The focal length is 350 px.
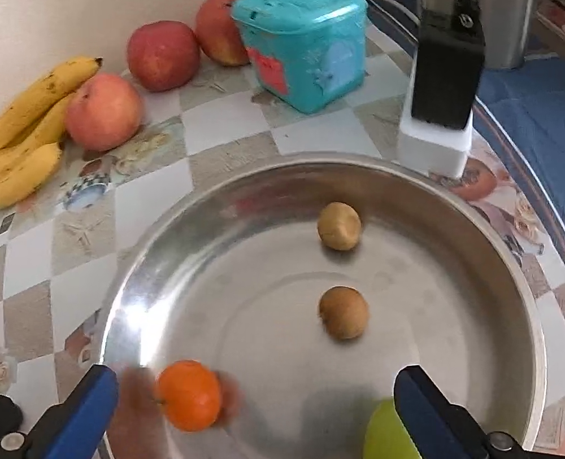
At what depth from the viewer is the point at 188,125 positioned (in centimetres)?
28.1

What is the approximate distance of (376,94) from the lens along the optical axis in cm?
26.6

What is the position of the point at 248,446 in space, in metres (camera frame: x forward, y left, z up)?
(0.156, 0.016, -0.114)

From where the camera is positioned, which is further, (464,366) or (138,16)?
(138,16)

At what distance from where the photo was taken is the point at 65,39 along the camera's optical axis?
300 millimetres

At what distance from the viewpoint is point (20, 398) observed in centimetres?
18.6

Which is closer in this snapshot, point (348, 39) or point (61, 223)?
point (348, 39)

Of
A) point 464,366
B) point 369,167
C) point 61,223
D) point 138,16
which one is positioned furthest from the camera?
point 138,16

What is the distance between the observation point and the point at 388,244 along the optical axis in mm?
196

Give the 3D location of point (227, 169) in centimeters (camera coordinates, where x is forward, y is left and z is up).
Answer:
(24.8, 3.9, 4.4)

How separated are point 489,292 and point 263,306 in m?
0.13

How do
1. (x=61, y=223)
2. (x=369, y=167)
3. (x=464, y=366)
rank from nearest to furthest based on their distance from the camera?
(x=464, y=366) < (x=369, y=167) < (x=61, y=223)

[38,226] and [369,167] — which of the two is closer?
[369,167]

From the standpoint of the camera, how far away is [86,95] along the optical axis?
0.26 metres

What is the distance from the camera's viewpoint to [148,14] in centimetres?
31.7

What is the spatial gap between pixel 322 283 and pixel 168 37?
26.2 cm

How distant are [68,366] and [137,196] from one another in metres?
0.14

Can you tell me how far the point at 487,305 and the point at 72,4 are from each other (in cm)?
45.7

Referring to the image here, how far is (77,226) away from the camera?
0.25m

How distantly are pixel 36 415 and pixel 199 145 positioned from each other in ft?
0.81

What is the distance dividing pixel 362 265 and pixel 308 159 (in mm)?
68

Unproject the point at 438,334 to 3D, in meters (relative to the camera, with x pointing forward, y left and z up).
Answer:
(0.168, -0.085, -0.054)

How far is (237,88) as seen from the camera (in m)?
0.30
